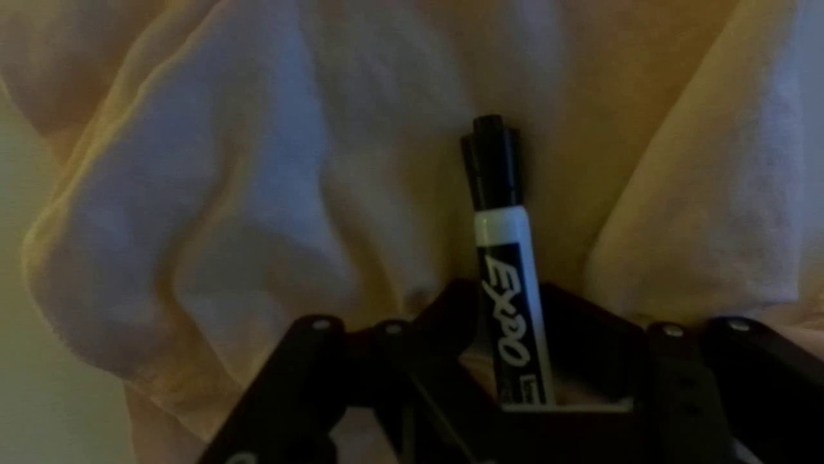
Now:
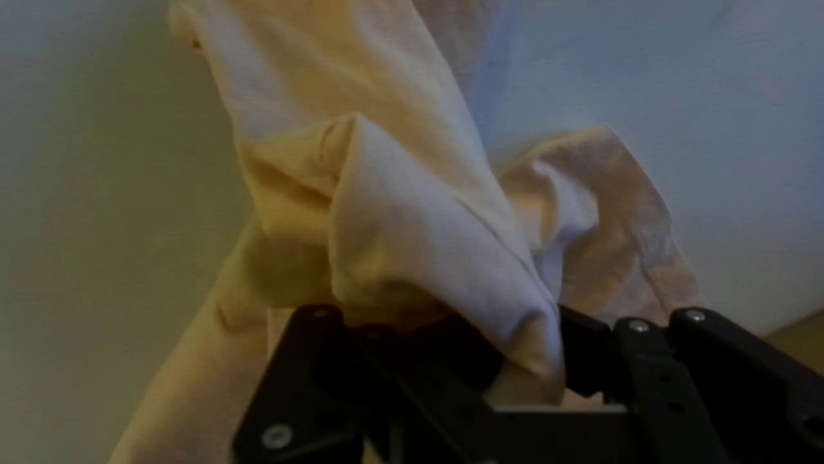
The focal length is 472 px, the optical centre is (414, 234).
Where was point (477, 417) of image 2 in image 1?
on the gripper
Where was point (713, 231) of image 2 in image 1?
out of view
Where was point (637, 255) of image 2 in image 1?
out of view
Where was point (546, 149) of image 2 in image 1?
out of view
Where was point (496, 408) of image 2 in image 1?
on the gripper
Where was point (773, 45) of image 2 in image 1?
out of view
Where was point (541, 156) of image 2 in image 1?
out of view
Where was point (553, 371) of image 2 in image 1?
on the gripper
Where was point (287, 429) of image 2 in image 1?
on the gripper
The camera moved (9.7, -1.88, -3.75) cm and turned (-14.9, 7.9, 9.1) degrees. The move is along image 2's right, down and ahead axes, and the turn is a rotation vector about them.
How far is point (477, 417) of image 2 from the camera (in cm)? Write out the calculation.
Match in image 1: it moves with the camera, so can't triangulate
Depth: about 8.7 cm
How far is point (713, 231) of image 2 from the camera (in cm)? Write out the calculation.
Match in image 1: out of view, so can't triangulate
Depth: about 22.5 cm
